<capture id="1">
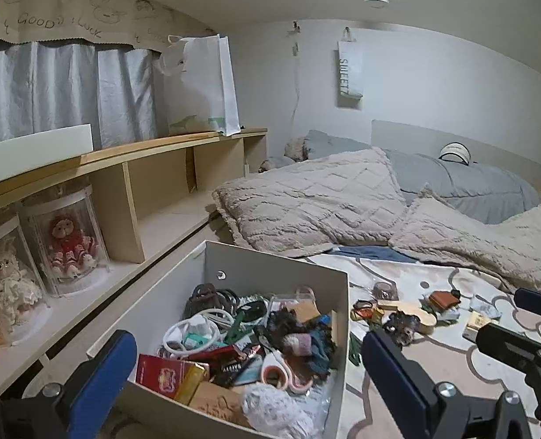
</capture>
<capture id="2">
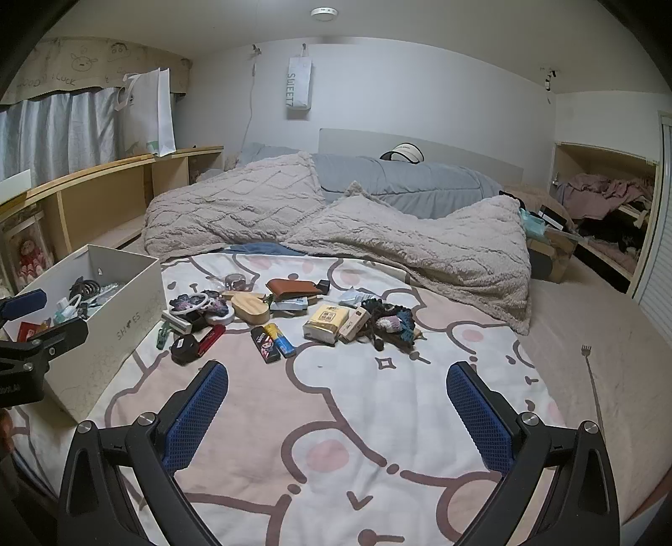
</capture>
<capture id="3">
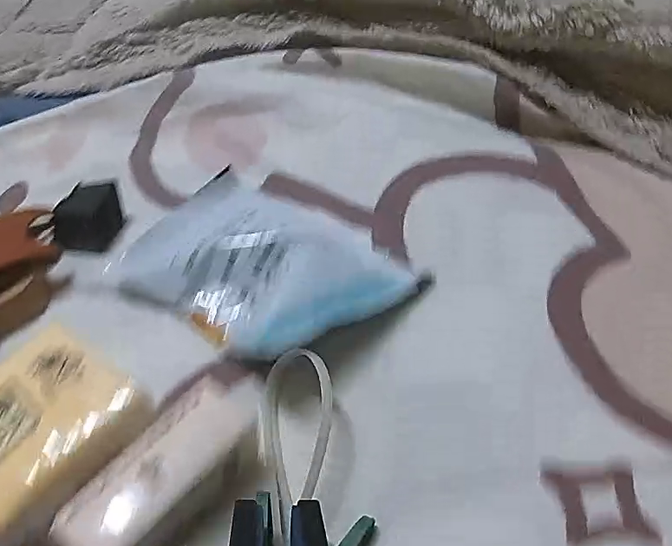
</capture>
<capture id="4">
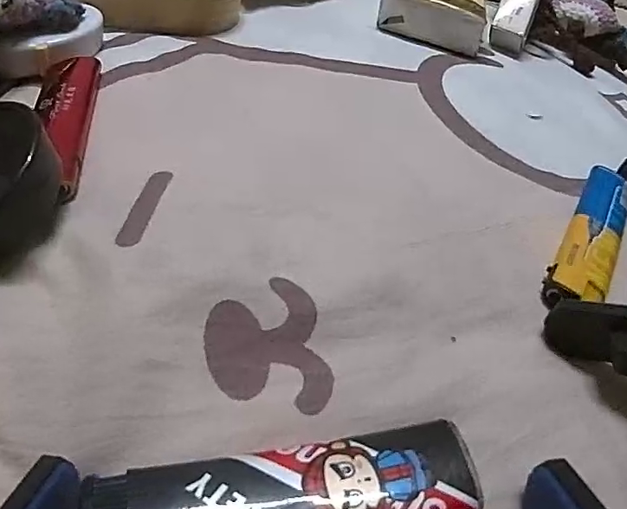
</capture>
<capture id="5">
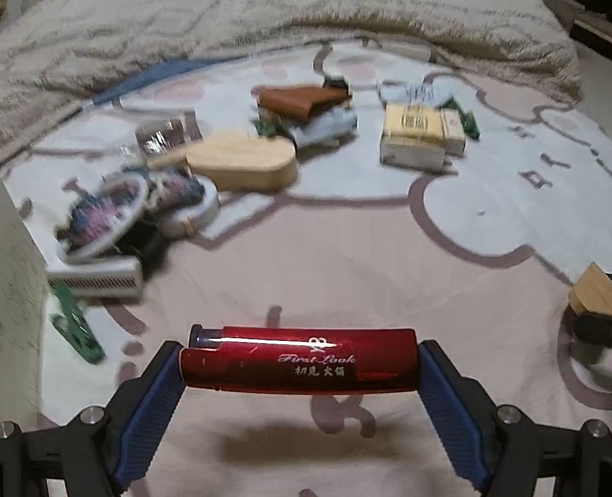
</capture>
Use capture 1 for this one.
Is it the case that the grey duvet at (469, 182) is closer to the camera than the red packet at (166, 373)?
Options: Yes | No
No

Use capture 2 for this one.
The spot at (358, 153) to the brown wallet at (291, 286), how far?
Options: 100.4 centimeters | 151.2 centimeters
100.4 centimeters

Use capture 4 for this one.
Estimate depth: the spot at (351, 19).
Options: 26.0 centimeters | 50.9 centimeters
26.0 centimeters

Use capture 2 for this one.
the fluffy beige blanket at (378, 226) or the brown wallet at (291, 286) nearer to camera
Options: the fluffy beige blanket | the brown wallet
the brown wallet

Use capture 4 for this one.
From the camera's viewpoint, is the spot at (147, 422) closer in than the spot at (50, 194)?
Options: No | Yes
Yes

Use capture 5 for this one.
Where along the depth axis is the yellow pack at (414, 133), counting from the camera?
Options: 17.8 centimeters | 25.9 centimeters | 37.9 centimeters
25.9 centimeters

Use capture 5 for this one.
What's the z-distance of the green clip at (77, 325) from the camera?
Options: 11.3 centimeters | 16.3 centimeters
16.3 centimeters

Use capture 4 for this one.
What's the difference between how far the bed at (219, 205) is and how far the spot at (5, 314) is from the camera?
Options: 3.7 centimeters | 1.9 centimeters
3.7 centimeters

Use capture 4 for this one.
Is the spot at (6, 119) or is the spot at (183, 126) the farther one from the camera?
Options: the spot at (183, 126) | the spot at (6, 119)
the spot at (183, 126)

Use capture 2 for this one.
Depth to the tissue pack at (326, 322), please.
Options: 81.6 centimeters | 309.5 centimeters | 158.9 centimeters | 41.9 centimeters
41.9 centimeters

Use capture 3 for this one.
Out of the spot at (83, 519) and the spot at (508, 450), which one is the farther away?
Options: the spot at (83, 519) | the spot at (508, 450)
the spot at (508, 450)

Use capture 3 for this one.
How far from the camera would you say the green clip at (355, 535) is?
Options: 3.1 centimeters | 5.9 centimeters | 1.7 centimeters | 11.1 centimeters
11.1 centimeters

